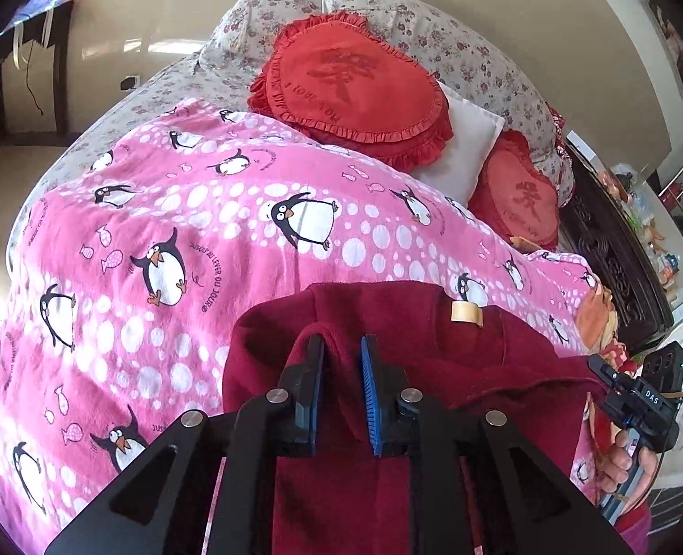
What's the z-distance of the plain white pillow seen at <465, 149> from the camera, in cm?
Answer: 58 centimetres
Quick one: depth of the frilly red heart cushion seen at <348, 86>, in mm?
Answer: 439 millimetres
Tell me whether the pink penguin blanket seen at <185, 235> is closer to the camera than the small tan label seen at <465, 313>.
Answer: yes
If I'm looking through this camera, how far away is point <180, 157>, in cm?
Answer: 27 centimetres
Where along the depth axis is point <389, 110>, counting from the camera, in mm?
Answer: 455 millimetres
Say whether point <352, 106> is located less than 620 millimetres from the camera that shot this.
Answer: yes
